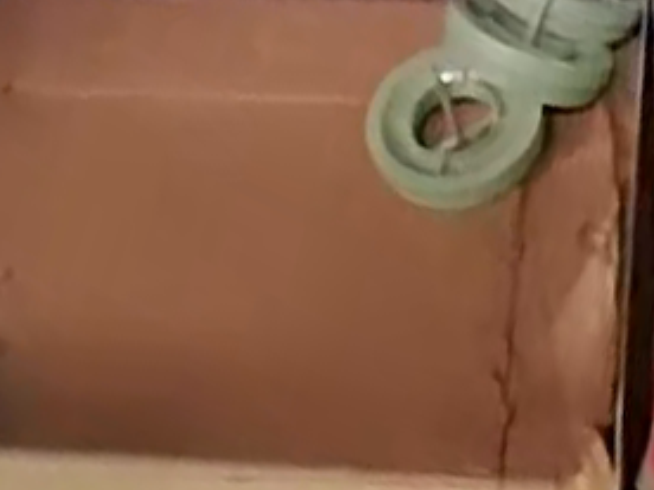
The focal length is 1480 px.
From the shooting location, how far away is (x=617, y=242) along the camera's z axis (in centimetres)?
104.7

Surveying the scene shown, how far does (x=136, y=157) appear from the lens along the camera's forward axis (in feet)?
3.69

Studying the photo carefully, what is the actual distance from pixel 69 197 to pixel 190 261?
0.323 feet

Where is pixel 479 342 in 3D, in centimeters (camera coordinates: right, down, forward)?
(10.9, 6.9, 105.3)

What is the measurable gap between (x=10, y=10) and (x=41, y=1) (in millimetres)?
26

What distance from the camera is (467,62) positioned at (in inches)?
43.03

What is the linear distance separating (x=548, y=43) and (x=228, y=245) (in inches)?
11.31

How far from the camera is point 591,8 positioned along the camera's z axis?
1.12 meters

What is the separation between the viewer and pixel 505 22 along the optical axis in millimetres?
1119

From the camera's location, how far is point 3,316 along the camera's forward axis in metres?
1.11

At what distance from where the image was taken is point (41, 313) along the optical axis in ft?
3.65

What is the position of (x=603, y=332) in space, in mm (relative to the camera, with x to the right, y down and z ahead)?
(189, 60, 1002)

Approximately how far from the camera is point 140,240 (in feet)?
3.69

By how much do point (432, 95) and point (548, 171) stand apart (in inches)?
4.17

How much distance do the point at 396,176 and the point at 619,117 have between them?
17.6 cm

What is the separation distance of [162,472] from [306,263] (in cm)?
22.2

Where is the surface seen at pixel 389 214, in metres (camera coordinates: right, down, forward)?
(0.047, -0.023, 1.099)

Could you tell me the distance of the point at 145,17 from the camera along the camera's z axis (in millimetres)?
1198
